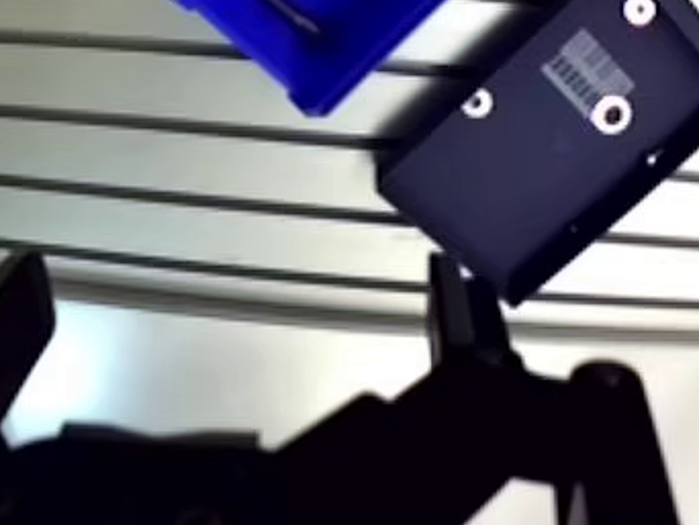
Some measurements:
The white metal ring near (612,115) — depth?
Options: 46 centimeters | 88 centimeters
46 centimeters
